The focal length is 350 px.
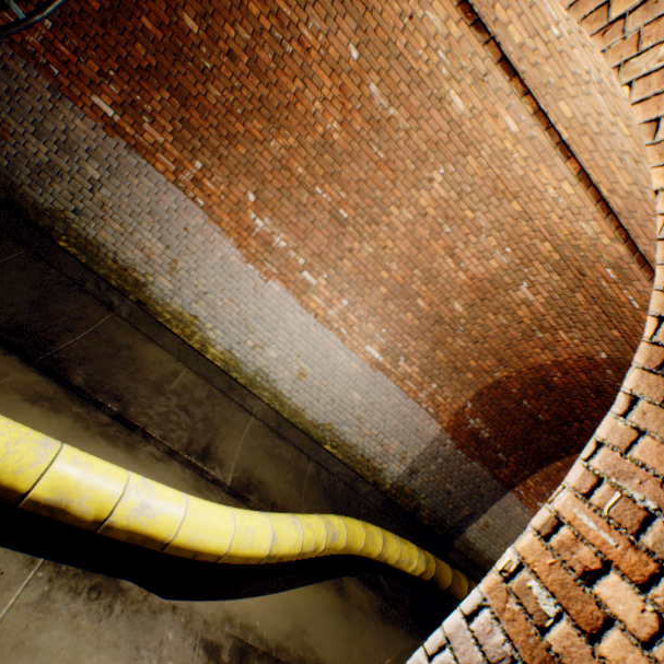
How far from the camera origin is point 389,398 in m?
6.07

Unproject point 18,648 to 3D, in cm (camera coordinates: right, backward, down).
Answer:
(-166, -184, 167)

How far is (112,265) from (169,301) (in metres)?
0.88

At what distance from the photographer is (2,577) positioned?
6.76ft

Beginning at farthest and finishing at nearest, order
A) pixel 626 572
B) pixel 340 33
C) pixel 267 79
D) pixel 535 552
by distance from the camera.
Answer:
1. pixel 267 79
2. pixel 340 33
3. pixel 535 552
4. pixel 626 572

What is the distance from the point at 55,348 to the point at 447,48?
487 cm

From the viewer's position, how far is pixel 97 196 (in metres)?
4.70

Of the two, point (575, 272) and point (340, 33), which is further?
point (575, 272)

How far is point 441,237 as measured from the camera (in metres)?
4.78

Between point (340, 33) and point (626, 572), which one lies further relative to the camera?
point (340, 33)

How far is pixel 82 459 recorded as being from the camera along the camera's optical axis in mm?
2357

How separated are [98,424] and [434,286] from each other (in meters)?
4.66

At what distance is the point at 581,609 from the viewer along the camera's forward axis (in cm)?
94

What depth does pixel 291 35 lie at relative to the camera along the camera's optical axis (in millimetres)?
3798

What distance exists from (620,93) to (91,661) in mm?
4219

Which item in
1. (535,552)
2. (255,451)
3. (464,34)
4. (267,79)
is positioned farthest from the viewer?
(255,451)

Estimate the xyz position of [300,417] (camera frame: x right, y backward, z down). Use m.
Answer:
(-0.54, -5.90, 1.44)

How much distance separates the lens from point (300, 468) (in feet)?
18.5

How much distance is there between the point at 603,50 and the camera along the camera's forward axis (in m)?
1.57

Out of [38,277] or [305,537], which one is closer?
[305,537]

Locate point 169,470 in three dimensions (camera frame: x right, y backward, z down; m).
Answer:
(-1.85, -3.96, 1.58)

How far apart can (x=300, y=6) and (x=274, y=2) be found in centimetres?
33

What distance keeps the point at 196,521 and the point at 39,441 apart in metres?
1.22
